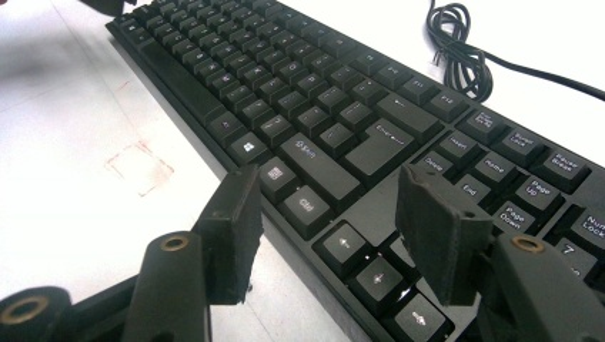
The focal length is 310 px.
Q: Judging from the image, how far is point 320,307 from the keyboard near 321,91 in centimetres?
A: 11.9
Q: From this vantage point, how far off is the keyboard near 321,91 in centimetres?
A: 18.6
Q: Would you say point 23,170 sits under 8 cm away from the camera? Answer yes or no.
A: No.
